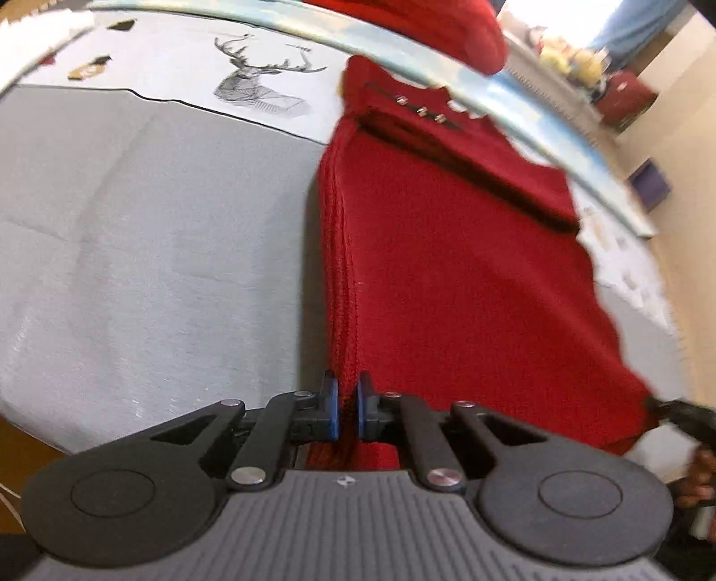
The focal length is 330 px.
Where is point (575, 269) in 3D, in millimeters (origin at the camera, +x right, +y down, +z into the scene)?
(335, -44, 407)

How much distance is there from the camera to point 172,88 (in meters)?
0.30

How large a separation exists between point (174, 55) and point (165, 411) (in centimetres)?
46.2

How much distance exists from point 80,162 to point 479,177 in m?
0.47

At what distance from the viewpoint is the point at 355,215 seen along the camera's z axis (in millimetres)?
299

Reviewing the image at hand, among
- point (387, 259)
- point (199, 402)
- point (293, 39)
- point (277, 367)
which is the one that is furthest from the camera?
point (293, 39)

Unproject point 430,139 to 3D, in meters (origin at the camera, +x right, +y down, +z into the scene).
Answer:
(0.103, -0.201, 0.376)

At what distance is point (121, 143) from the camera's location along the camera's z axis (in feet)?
0.80

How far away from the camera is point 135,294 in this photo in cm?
20.0

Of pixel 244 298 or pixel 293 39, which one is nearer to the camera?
pixel 244 298

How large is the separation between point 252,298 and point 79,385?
141 mm

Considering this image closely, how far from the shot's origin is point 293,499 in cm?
5.3

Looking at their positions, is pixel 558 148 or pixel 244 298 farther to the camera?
pixel 558 148

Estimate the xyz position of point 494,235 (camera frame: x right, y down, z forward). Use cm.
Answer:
(17.2, -7.5, 36.0)

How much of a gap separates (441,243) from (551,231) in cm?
24.9

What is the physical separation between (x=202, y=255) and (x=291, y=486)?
0.701 feet

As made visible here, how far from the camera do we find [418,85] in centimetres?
54.1

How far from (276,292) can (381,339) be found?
0.09m

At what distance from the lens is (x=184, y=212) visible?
0.793 ft

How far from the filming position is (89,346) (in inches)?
6.72

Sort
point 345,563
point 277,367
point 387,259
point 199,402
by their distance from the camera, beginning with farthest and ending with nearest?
point 387,259 → point 277,367 → point 199,402 → point 345,563

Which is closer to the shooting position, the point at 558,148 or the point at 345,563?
the point at 345,563

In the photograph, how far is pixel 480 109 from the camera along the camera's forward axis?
1.952ft
